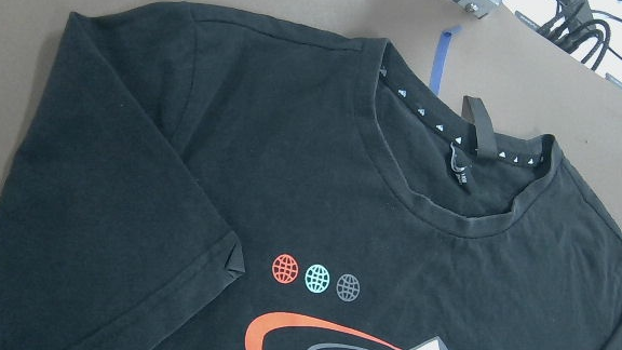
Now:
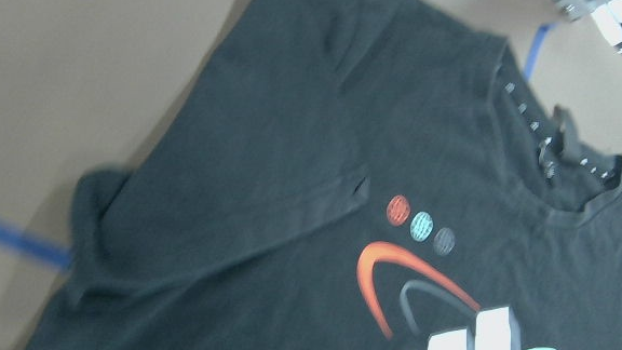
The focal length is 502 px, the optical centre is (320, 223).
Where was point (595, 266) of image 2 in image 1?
[536, 264]
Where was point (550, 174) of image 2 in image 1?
[463, 180]
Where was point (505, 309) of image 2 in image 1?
[434, 342]
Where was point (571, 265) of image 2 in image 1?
[507, 271]
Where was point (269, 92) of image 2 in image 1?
[92, 180]
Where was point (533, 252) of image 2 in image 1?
[459, 270]
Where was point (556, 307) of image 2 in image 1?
[496, 323]
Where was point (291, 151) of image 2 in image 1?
[134, 241]
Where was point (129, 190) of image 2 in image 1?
out of view
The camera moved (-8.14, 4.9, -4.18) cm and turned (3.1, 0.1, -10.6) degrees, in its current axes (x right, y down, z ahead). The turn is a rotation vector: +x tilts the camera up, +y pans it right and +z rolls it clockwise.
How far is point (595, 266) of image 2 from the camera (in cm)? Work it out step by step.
In image 1: (536, 264)
Lens distortion: small
Without the rotation = (536, 264) rotated by (-3.1, -0.1, 10.6) degrees = (523, 331)
Shift in x = 523 - 595 = -72 px
Pixels from centre = 523 - 320 = 203 px
Depth = (focal length × move right - pixels from centre × move ahead) / shift = (502 × (-8.14) - 203 × (-4.18)) / (-72) = (-4086.28 - (-848.54)) / (-72) = -3237.74 / (-72) = 45.0 cm
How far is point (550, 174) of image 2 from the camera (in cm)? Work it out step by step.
In image 1: (463, 180)
Lens distortion: small
Without the rotation = (463, 180) rotated by (-3.1, -0.1, 10.6) degrees = (465, 234)
Shift in x = 465 - 550 = -85 px
Pixels from centre = 465 - 320 = 145 px
Depth = (focal length × move right - pixels from centre × move ahead) / shift = (502 × (-8.14) - 145 × (-4.18)) / (-85) = (-4086.28 - (-606.1)) / (-85) = -3480.18 / (-85) = 40.9 cm
